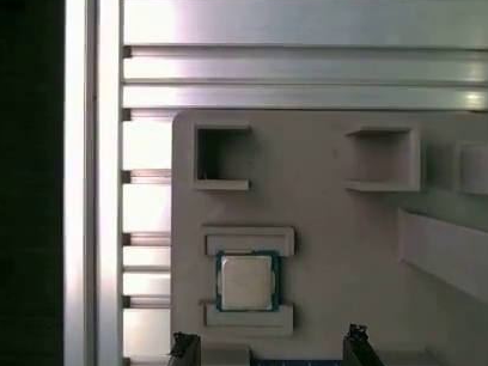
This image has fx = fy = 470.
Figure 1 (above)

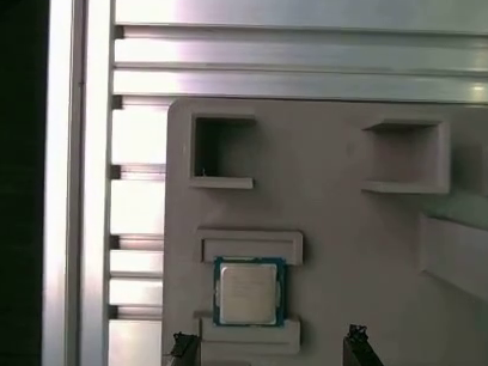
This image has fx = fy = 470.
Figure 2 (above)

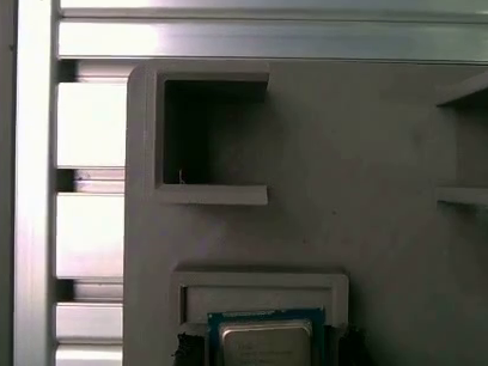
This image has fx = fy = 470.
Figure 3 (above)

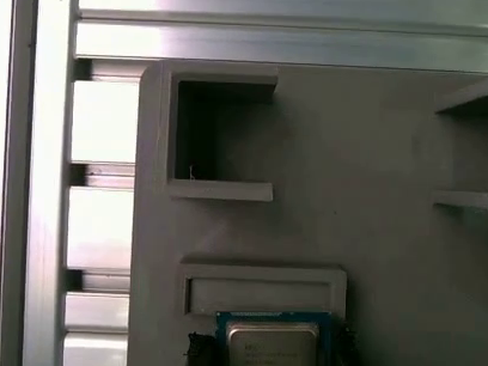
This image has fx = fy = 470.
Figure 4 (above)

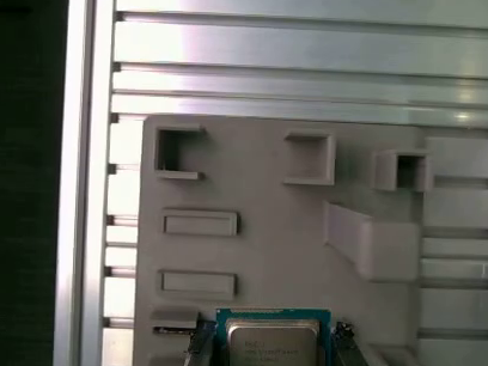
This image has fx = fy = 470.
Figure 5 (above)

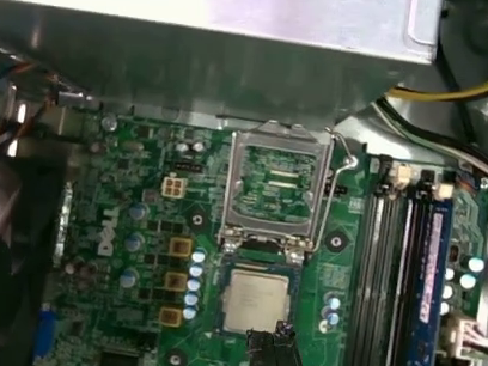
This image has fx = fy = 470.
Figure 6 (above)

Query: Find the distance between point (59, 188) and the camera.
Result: Estimated at 0.200 meters.
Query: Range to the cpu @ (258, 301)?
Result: That's 0.251 meters.
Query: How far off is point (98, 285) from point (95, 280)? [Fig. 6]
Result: Approximately 0.003 meters.
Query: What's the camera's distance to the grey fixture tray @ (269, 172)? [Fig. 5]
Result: That's 0.361 meters.
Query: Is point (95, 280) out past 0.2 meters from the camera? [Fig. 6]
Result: Yes.
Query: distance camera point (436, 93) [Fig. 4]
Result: About 0.171 meters.
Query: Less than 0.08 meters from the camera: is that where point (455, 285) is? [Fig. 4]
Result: No.
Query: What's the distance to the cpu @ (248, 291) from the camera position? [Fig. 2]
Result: Its depth is about 0.252 meters.
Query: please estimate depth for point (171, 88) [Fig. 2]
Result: Estimated at 0.270 meters.
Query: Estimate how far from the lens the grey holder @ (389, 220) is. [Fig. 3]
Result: Looks like 0.164 meters.
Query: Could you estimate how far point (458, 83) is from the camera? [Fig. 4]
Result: Looks like 0.172 meters.
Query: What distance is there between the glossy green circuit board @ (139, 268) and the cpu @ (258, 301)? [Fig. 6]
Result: approx 0.066 meters
